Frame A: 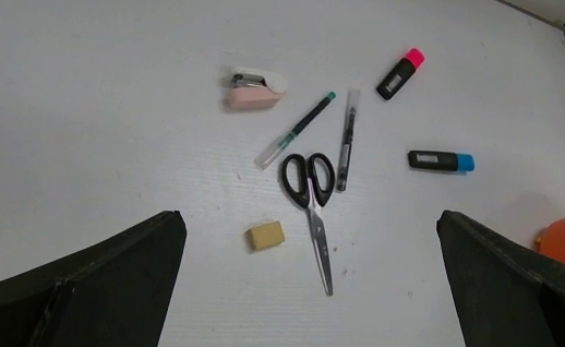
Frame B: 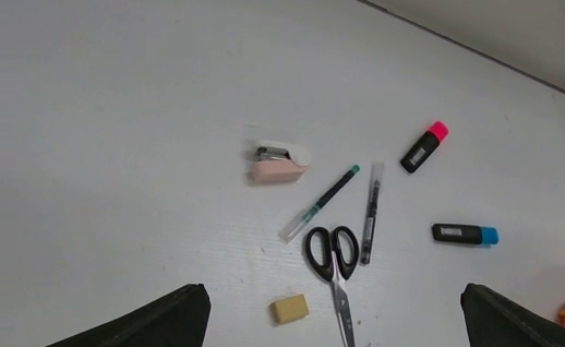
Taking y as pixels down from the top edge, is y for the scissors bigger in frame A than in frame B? no
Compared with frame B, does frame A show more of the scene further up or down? down
